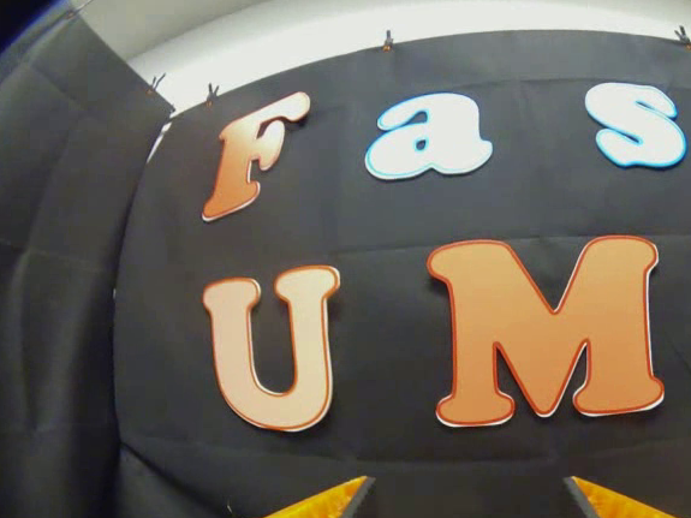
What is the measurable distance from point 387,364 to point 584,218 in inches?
17.72

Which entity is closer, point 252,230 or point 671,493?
point 671,493

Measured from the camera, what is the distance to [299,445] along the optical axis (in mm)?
655

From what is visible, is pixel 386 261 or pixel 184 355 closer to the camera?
pixel 386 261

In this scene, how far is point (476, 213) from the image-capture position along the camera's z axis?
647 mm

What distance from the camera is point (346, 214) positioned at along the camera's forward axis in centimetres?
74.3

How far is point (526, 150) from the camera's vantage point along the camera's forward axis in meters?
0.648

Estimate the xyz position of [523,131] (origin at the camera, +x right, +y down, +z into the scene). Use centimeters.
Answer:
(32.2, -29.8, 66.1)

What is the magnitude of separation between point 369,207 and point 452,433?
487 mm

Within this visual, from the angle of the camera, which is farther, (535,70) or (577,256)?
(535,70)

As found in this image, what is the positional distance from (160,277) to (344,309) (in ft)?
1.765

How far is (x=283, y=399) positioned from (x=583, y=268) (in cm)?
60.5

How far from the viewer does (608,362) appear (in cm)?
48.0

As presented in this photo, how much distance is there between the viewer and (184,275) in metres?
0.884

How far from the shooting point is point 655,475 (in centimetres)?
41.3

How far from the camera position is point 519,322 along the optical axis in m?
0.552

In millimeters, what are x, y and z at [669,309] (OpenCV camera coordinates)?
(526, 77, 461)

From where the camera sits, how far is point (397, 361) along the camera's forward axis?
62.3cm

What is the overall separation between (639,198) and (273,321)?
73.8 centimetres

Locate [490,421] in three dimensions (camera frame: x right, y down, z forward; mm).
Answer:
(223, 297, 533)

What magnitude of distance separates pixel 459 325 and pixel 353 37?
1028mm
